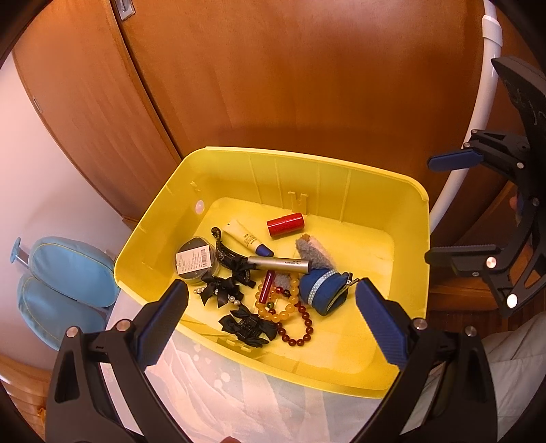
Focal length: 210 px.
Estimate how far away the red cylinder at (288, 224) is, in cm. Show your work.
Physical size ~ 5.5 cm
Edge pixels: (268, 230), (304, 220)
Apparent size = sqrt((304 - 268)**2 + (230 - 220)**2) = 37 px
Distance = focal length * physical size / apparent size = 210 * 5.5 / 37 = 31.2 cm
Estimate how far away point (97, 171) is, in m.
0.607
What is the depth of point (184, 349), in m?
0.250
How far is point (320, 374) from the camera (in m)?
0.197
